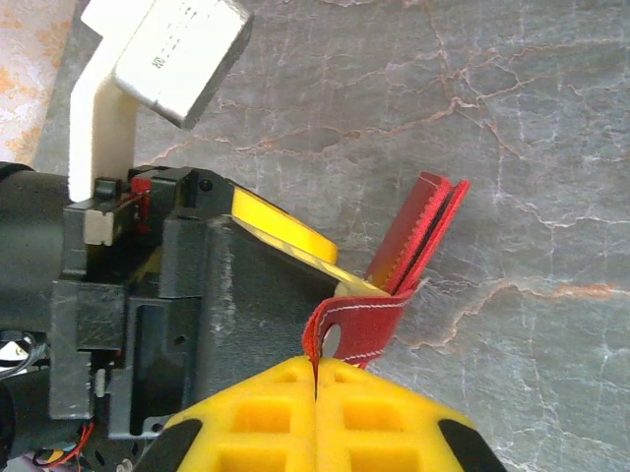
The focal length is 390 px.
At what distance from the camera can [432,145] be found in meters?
0.20

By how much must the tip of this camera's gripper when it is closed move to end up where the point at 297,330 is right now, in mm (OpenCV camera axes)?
(-6, -9, 8)

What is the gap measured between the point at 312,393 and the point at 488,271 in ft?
0.45

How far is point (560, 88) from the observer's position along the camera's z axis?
17.2cm

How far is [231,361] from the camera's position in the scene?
9.9 centimetres

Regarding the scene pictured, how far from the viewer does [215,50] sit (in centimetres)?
11.4

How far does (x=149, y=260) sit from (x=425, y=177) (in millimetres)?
139

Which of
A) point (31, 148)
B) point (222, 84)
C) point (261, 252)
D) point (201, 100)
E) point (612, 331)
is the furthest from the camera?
point (31, 148)

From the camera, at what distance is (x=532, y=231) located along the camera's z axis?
0.17 meters

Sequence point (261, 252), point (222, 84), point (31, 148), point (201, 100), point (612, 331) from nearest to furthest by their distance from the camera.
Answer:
point (261, 252) → point (201, 100) → point (612, 331) → point (222, 84) → point (31, 148)

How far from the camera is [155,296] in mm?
100

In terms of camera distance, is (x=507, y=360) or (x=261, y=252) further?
(x=507, y=360)

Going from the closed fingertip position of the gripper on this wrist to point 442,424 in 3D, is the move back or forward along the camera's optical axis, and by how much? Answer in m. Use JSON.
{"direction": "back", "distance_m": 0.032}

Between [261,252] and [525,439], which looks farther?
[525,439]

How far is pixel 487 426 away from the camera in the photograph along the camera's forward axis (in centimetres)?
17.8

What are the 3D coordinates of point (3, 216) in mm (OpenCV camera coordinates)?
(-94, -5, 114)

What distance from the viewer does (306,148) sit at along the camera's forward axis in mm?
243

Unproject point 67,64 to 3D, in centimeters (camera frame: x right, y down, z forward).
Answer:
(-27.6, -18.5, 41.8)

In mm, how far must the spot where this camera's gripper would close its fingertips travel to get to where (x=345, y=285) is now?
24

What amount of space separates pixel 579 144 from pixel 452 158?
5.4 centimetres

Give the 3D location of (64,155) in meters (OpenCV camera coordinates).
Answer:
(-0.270, -0.082, 0.405)

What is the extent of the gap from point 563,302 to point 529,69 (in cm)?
10.8

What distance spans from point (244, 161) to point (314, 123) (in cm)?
6.0

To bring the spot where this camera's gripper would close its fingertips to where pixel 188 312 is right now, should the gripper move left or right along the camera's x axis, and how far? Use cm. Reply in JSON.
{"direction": "left", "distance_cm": 3.5}

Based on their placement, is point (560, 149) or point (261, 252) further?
point (560, 149)

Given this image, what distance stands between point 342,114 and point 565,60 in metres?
0.11

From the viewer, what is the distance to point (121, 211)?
0.355 ft
